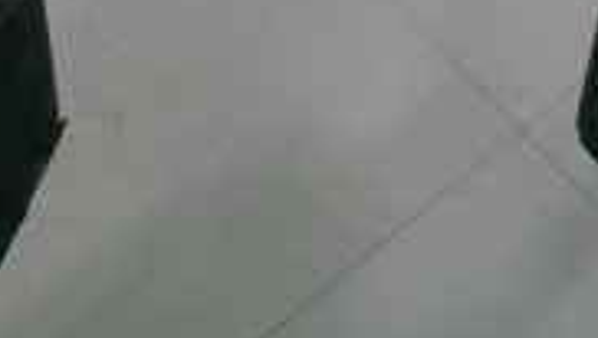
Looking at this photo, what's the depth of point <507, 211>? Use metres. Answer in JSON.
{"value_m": 0.136}
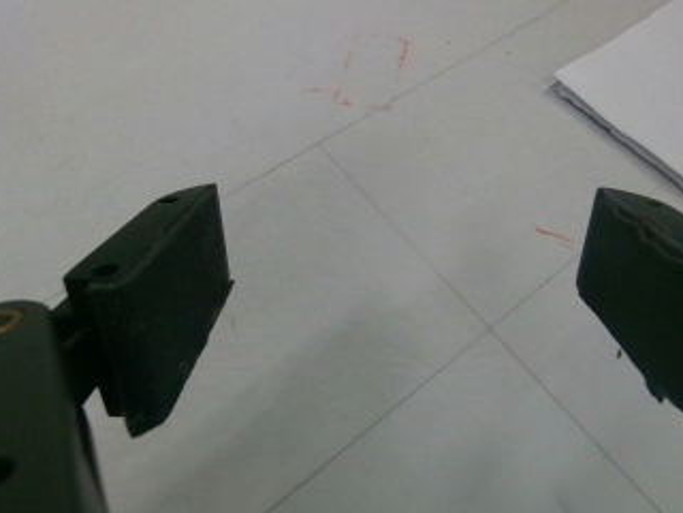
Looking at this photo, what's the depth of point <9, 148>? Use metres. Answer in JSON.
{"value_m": 0.182}
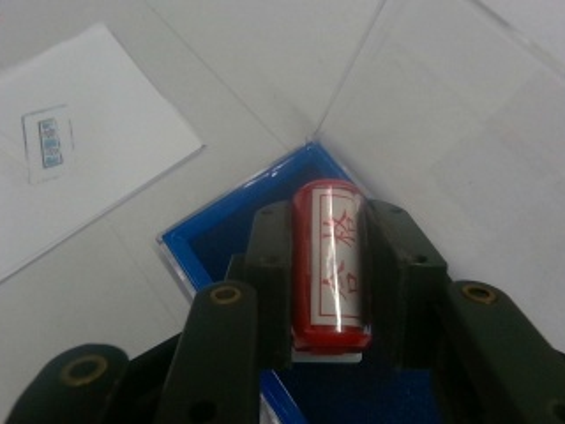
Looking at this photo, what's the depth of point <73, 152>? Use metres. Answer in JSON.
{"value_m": 0.197}
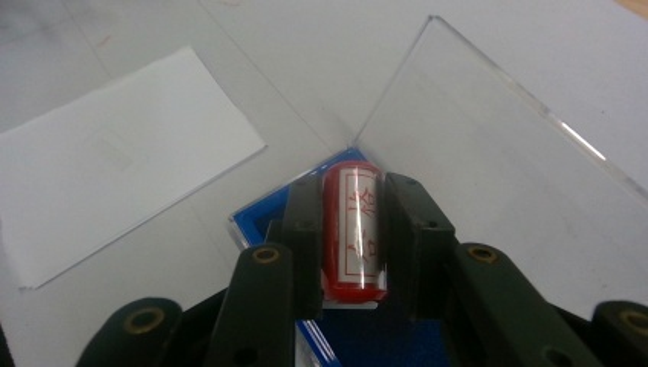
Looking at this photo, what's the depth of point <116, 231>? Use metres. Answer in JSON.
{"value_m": 0.189}
